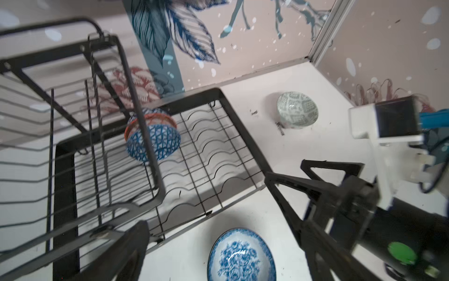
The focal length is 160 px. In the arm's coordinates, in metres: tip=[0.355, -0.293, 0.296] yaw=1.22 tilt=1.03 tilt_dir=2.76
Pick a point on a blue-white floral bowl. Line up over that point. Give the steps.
Blue-white floral bowl: pixel (240, 258)
Going straight down, the gripper lands at: (214, 240)
Offset right in the image ≈ 0.053 m
Offset up in the image ≈ -0.029 m
Image right, in the arm's axes = (cos(yaw), sin(yaw)) = (cos(1.22), sin(1.22)) = (0.344, 0.939)
Image up, in the arm's axes = (-sin(yaw), cos(yaw)) = (-0.939, 0.344)
Move = offset right × image right + offset up × image up = 0.053 × (0.344, 0.939) + (-0.029) × (-0.939, 0.344) = (0.045, 0.040) m
Target = tip + move = (0.355, -0.293) + (0.045, 0.040) = (0.400, -0.253) m
Distance to move = √(0.045² + 0.040²) = 0.060 m
Lined up to begin with (within 0.02 m)? 0.060 ≥ 0.02, so no
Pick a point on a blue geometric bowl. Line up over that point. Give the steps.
Blue geometric bowl: pixel (164, 135)
Going straight down, the gripper lands at: (214, 240)
Offset right in the image ≈ -0.118 m
Offset up in the image ≈ 0.187 m
Image right, in the arm's axes = (cos(yaw), sin(yaw)) = (cos(1.22), sin(1.22)) = (0.344, 0.939)
Image up, in the arm's axes = (-sin(yaw), cos(yaw)) = (-0.939, 0.344)
Move = offset right × image right + offset up × image up = -0.118 × (0.344, 0.939) + 0.187 × (-0.939, 0.344) = (-0.216, -0.046) m
Target = tip + move = (0.355, -0.293) + (-0.216, -0.046) = (0.139, -0.339) m
Distance to move = √((-0.216)² + (-0.046)²) = 0.221 m
Lined up to begin with (within 0.02 m)? 0.221 ≥ 0.02, so no
